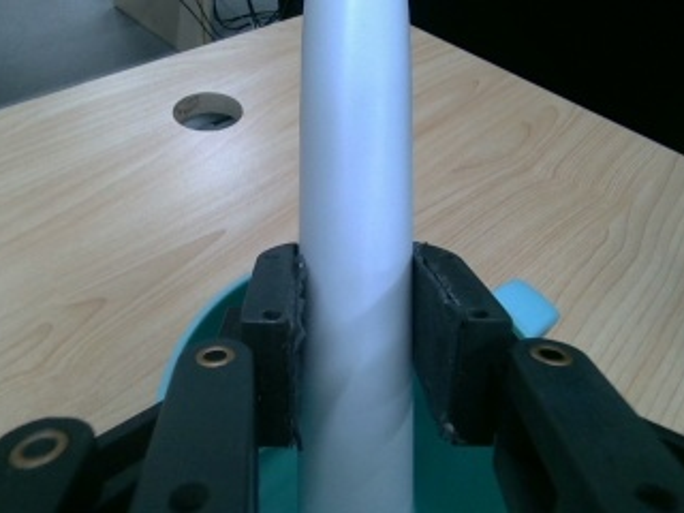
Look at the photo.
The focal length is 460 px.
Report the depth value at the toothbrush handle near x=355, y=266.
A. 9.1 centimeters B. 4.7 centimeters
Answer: A
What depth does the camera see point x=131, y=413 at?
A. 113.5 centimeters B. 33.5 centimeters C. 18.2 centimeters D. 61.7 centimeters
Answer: C
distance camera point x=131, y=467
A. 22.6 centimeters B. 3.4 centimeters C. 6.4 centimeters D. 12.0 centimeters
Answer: C
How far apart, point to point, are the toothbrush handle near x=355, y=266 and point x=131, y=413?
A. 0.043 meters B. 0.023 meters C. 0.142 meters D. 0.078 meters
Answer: C
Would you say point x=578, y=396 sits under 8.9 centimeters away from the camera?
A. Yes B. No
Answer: A
